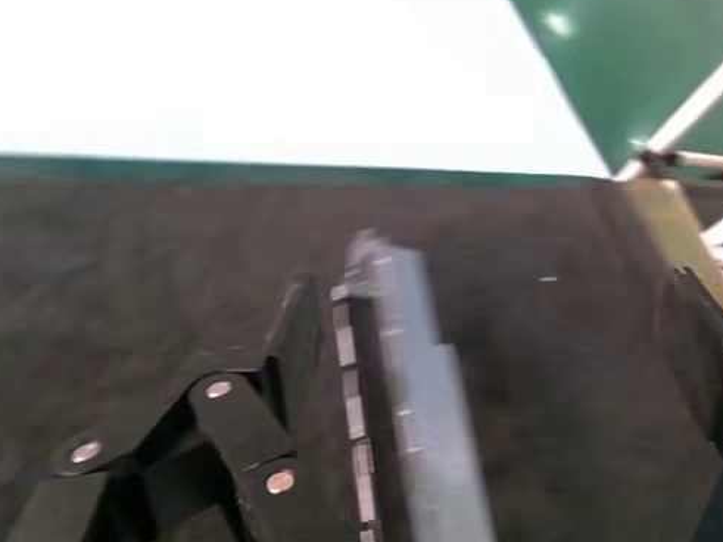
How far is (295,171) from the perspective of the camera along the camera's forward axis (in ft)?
0.864

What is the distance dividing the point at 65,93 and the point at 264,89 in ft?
0.415

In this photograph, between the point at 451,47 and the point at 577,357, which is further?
the point at 451,47

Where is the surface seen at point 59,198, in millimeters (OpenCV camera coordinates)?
(-95, -23, 219)

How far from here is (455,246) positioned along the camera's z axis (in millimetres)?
268

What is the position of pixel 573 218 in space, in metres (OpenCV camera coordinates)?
(0.104, -0.026, 0.304)

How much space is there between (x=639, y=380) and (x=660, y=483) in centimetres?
4.4

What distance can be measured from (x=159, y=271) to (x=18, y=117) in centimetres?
20.7

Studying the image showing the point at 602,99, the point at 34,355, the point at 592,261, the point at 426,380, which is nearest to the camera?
the point at 34,355

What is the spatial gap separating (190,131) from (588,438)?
0.301 meters

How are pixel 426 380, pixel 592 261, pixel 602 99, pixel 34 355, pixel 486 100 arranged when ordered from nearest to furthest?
pixel 34 355 → pixel 426 380 → pixel 592 261 → pixel 486 100 → pixel 602 99

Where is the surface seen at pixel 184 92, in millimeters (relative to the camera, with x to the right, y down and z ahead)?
(-111, -114, 427)

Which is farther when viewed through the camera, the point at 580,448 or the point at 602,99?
the point at 602,99

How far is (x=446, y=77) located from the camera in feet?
1.819

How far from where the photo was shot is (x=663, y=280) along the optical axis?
0.294m

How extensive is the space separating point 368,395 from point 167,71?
0.299m

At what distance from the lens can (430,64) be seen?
1.815 feet

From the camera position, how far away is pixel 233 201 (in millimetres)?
243

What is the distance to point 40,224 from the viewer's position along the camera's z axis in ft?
0.693

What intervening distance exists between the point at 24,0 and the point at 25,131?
0.096 meters

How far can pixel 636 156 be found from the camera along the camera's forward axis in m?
1.074

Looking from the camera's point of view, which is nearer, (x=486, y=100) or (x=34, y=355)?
(x=34, y=355)

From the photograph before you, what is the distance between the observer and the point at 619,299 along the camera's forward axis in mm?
283
